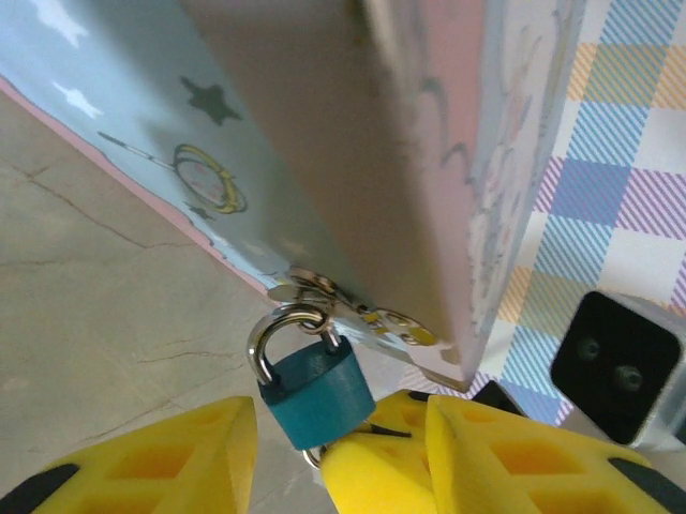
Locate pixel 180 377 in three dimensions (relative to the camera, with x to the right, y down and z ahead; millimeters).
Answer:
(-47, 36, 125)

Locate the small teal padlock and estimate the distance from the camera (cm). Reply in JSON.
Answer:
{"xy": [318, 393], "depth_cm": 10.0}

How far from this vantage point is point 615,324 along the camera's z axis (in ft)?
0.463

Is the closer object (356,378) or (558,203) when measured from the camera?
(356,378)

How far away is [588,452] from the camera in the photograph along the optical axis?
6.5cm

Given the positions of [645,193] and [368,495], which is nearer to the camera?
[368,495]

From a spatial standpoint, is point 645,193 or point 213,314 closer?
point 213,314

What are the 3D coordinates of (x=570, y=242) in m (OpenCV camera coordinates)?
(0.350, -0.024, 0.626)

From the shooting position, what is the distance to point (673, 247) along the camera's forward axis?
22.55 inches

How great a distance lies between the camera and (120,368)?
10.4cm

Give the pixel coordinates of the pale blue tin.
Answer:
(150, 118)

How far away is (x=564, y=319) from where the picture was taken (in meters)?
0.623

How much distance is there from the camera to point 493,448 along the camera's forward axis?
0.224 ft

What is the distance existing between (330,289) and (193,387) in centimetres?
6.6

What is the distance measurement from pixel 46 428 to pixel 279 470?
0.134 m

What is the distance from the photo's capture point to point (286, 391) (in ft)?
0.331

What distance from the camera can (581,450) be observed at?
65mm

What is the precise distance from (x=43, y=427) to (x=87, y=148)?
0.061 meters

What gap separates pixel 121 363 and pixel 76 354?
0.51 inches
